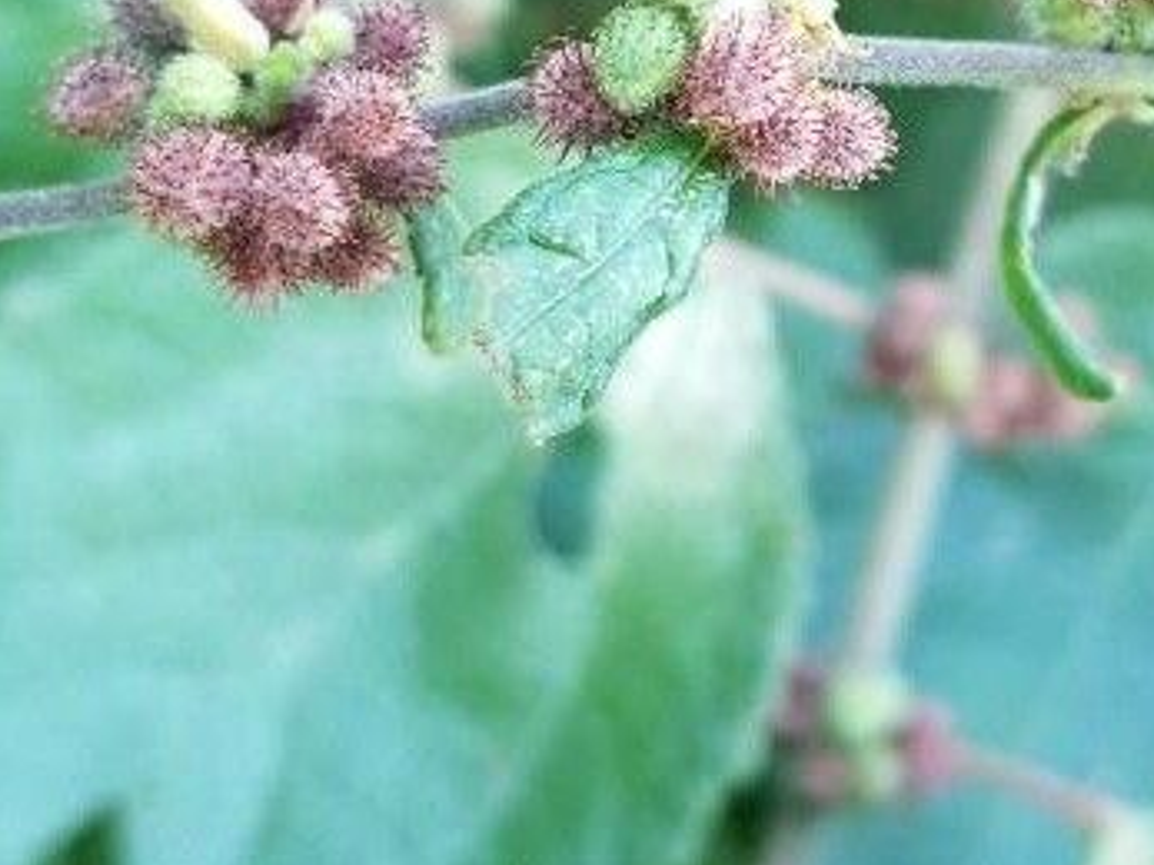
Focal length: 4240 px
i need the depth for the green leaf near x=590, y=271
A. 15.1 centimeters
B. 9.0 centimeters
A
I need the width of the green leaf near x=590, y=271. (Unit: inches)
0.3 inches
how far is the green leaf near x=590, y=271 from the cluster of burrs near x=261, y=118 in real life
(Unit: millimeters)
17 millimeters
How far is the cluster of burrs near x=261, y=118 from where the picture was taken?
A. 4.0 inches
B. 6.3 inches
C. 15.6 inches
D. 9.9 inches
B
